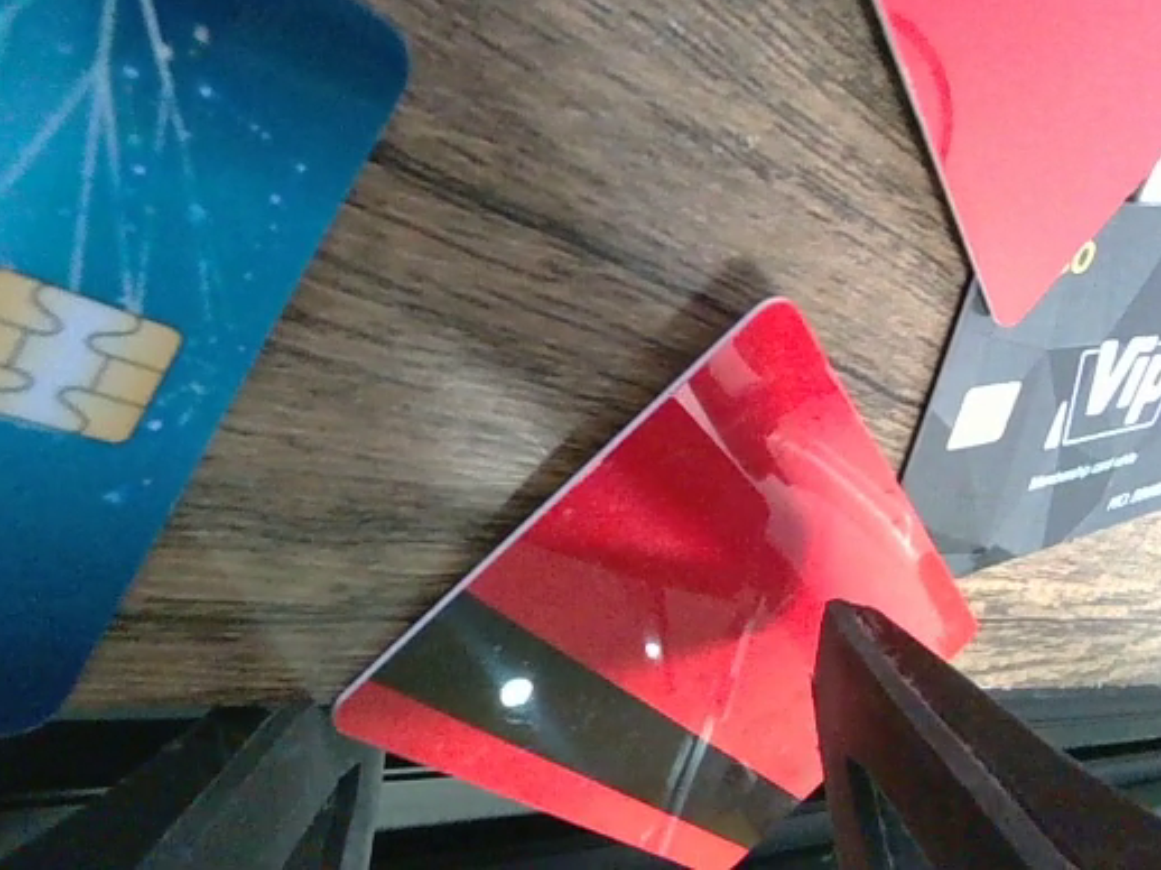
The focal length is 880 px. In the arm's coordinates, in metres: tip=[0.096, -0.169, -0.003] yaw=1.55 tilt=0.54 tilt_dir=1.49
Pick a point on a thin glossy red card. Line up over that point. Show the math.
Thin glossy red card: at (610, 678)
Spot straight below the gripper: (601, 659)
Gap right in the picture ≈ -0.001 m
Gap up in the picture ≈ 0.001 m
Picture right, in the arm's axes = (cos(yaw), sin(yaw)) = (cos(1.55), sin(1.55)) = (0.021, 1.000)
Picture up, in the arm's axes = (-sin(yaw), cos(yaw)) = (-1.000, 0.021)
Move = gap right × picture right + gap up × picture up = -0.001 × (0.021, 1.000) + 0.001 × (-1.000, 0.021) = (-0.001, -0.001) m
Goal = tip + move = (0.096, -0.169) + (-0.001, -0.001) = (0.095, -0.170) m
Distance to move = √((-0.001)² + (-0.001)²) = 0.001 m
Lined up already (within 0.02 m)? 0.001 < 0.02, so yes
